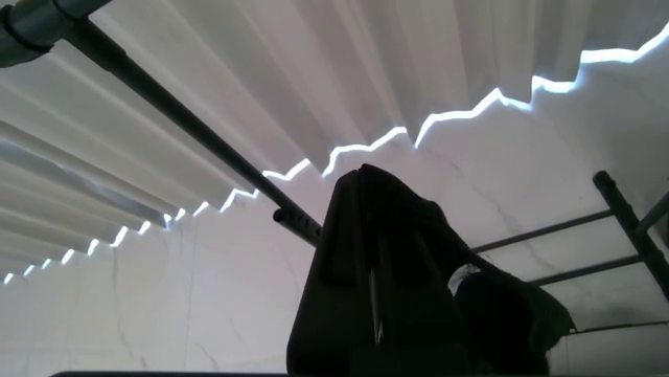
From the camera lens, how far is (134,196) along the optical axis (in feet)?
5.025

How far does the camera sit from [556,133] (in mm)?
1183

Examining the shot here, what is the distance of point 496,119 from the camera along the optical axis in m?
1.289

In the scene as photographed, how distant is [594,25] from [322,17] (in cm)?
89.7

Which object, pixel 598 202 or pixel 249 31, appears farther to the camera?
pixel 598 202

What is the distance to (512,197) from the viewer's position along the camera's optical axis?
1.149 m

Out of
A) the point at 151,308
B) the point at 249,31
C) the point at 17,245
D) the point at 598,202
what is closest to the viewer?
the point at 249,31

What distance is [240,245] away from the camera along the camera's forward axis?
4.890ft

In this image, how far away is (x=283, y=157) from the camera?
1.437 metres

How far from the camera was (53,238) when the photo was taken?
172.3 centimetres

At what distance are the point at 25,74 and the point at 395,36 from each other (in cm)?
105.2

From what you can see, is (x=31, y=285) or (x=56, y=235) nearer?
(x=56, y=235)

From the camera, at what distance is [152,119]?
114.2cm

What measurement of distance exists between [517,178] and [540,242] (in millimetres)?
233

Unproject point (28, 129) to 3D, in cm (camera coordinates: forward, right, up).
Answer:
(110.3, -99.9, 19.5)

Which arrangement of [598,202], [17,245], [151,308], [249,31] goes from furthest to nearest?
1. [17,245]
2. [151,308]
3. [598,202]
4. [249,31]

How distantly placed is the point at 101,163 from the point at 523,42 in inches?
61.67

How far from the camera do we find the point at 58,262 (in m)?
1.918

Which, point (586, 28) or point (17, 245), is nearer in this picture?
point (586, 28)

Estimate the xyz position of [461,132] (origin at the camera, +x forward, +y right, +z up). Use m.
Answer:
(1.322, 0.499, 0.219)

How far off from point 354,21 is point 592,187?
0.896 m

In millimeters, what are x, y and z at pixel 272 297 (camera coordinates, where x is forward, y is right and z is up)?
(1321, -236, -424)

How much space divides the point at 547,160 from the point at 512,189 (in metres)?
0.152
